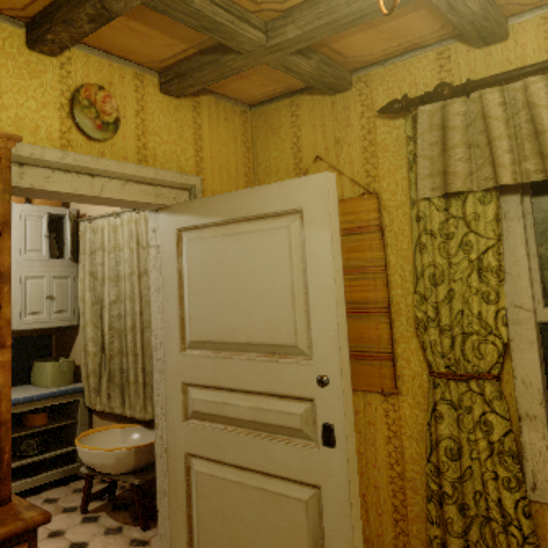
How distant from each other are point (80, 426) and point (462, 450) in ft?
10.7

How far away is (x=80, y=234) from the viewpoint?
184 inches

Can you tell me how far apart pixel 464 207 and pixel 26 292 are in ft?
11.7

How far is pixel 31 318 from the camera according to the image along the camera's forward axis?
4.41 metres

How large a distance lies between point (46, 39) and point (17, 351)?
3.47 meters

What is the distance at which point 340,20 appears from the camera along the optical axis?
2314mm

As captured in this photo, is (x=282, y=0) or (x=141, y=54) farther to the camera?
(x=141, y=54)

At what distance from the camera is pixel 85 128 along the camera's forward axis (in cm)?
247

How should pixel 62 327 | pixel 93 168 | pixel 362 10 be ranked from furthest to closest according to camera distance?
1. pixel 62 327
2. pixel 93 168
3. pixel 362 10

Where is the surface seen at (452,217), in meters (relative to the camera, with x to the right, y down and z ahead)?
(0.88, -0.30, 2.81)

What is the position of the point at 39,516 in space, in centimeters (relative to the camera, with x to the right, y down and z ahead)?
(-73, 74, 160)

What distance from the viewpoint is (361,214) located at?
3164 mm

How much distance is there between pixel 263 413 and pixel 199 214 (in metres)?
1.06

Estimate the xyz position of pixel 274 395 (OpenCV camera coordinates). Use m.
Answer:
(-0.02, 0.56, 2.53)

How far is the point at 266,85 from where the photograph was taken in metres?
3.31

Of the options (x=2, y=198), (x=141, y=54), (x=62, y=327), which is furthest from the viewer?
(x=62, y=327)

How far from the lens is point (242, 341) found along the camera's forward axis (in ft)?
8.61

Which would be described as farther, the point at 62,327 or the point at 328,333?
the point at 62,327

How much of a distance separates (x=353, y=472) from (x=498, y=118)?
1.75 meters

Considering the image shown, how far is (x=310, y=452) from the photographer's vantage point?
2412 millimetres

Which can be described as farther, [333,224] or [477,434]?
[477,434]

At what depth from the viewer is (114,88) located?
2.66 m

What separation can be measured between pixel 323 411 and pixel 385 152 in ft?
5.09
